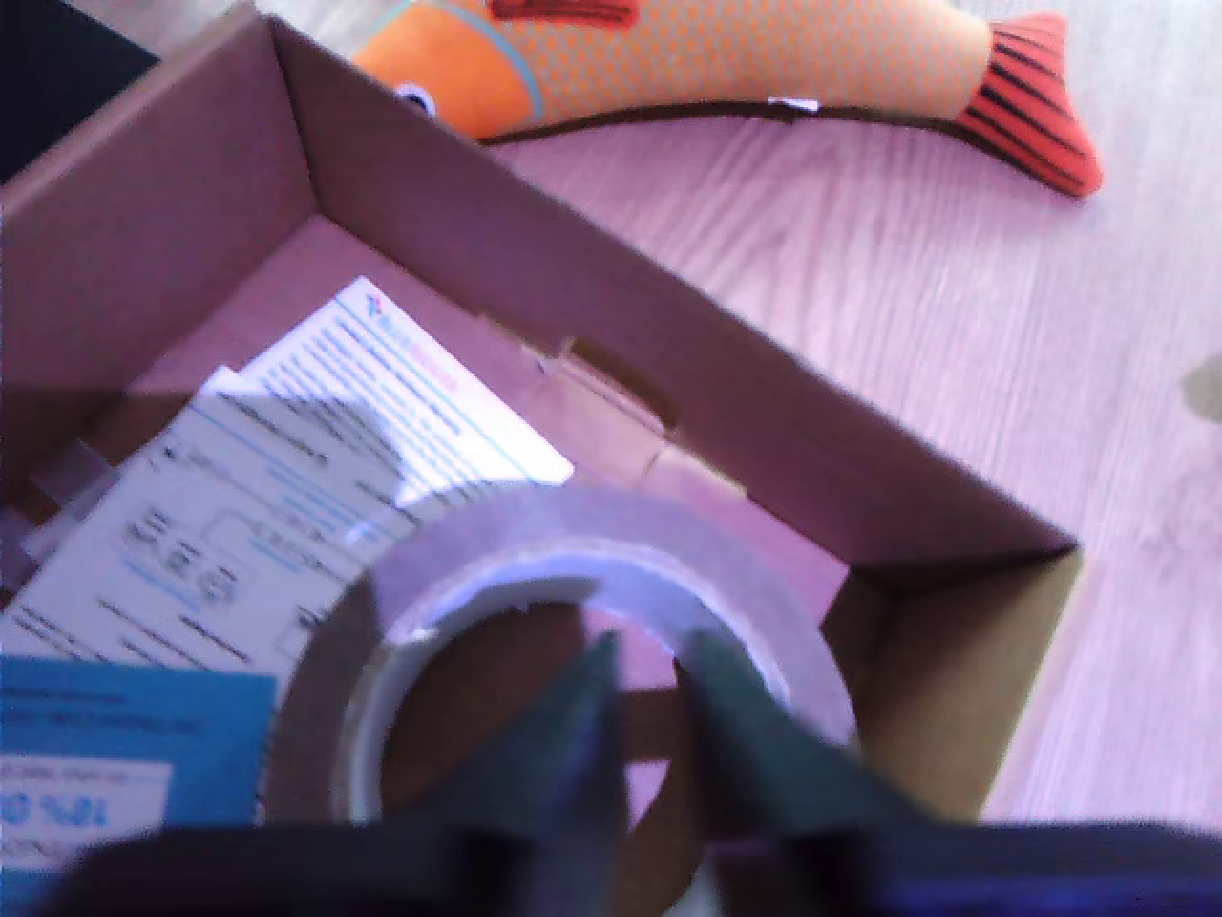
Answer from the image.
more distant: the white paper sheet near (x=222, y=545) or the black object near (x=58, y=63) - The black object.
